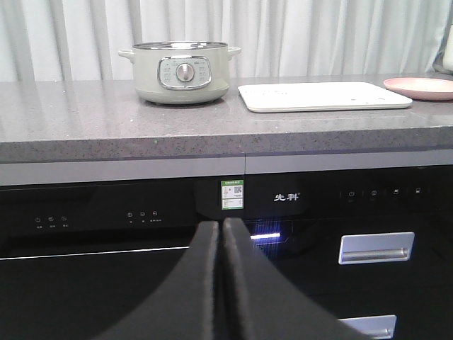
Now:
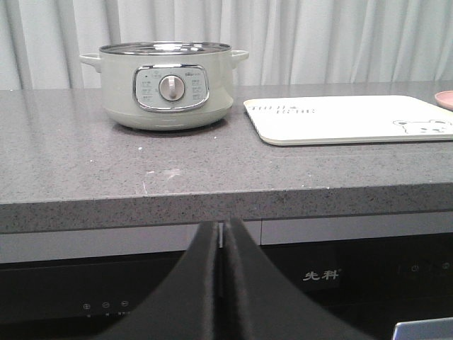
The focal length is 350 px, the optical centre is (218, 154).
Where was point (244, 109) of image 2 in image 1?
[238, 92]
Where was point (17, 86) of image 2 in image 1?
[60, 78]
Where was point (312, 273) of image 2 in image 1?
[280, 195]
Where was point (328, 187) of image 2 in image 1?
[286, 132]
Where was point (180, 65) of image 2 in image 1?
[191, 56]
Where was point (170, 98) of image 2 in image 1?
[184, 79]
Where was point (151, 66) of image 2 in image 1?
[170, 57]
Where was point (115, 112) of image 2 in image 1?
[144, 91]
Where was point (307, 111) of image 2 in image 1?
[286, 93]
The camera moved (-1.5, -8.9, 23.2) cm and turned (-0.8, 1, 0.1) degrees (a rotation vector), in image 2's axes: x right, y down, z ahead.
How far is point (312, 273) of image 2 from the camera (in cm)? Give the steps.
In image 1: (280, 195)
Lens distortion: small
Without the rotation = (280, 195) rotated by (0.8, -1, -0.1) degrees = (274, 190)
Disparity in y = 190 - 273 = -83 px
Pixels from centre = 190 - 154 = 36 px
Depth = (focal length · move down - pixels from centre · move ahead) / disparity = (350 · (-8.9) - 36 · 23.2) / (-83) = (-3115 - 835.2) / (-83) = -3950.2 / (-83) = 47.6 cm
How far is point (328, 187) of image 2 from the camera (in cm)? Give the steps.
In image 1: (286, 132)
Lens distortion: small
Without the rotation = (286, 132) rotated by (0.8, -1, -0.1) degrees = (280, 127)
Disparity in y = 127 - 187 = -60 px
Pixels from centre = 127 - 154 = -27 px
Depth = (focal length · move down - pixels from centre · move ahead) / disparity = (350 · (-8.9) - (-27) · 23.2) / (-60) = (-3115 - (-626.4)) / (-60) = -2488.6 / (-60) = 41.5 cm
